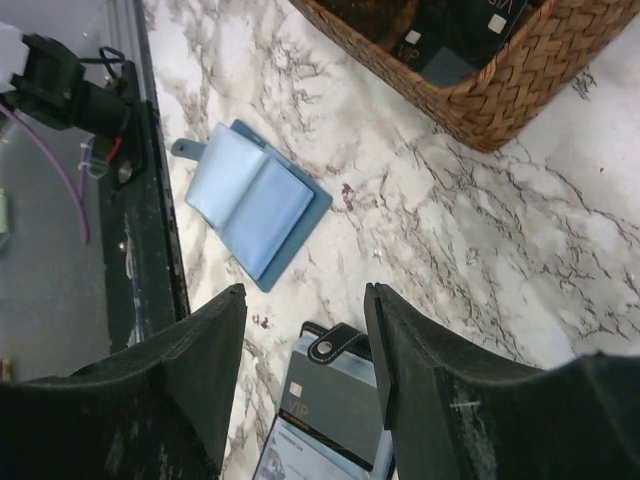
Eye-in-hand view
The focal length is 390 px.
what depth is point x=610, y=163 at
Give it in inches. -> 8.7 inches
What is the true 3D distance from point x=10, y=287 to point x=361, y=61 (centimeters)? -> 73.5 centimeters
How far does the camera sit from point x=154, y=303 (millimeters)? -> 443 millimeters
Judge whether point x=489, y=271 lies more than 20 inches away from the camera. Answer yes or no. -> no
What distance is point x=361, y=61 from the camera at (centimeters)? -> 32.5 centimeters
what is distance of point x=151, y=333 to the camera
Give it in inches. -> 17.2 inches
